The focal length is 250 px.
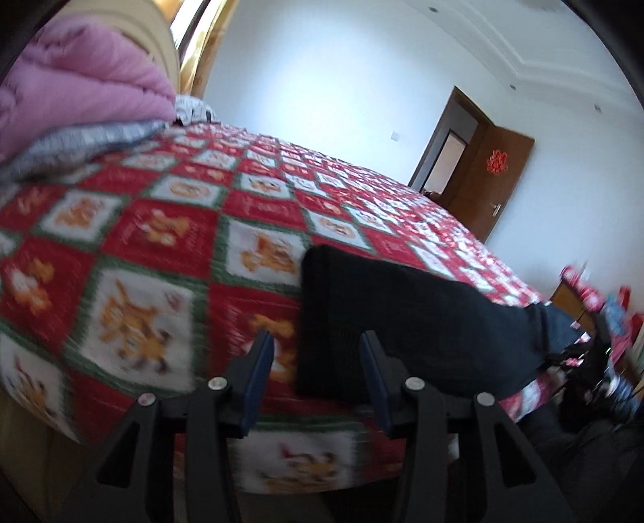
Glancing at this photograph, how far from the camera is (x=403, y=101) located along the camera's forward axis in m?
2.019

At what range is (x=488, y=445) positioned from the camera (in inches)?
1.67

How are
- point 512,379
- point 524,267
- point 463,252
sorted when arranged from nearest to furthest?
point 512,379 → point 463,252 → point 524,267

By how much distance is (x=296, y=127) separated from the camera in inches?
80.72

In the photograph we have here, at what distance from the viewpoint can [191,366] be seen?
0.396ft

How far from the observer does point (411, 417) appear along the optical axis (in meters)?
0.061

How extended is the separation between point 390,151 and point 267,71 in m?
1.539

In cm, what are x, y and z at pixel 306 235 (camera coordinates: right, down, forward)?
(-0.9, -4.1, 26.1)

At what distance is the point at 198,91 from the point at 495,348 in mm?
1962

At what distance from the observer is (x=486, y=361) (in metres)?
0.193

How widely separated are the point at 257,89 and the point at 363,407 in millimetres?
2443

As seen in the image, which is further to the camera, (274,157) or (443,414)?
(274,157)

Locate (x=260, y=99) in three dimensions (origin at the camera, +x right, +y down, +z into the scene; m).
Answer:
(-0.497, -1.609, 1.802)

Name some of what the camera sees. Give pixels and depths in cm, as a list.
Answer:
- bed [132,250]: 15.0 cm

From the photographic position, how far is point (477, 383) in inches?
6.81

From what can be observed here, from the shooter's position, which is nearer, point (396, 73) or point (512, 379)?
point (512, 379)

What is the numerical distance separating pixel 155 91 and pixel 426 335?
0.656 meters

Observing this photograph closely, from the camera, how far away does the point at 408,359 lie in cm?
16.2
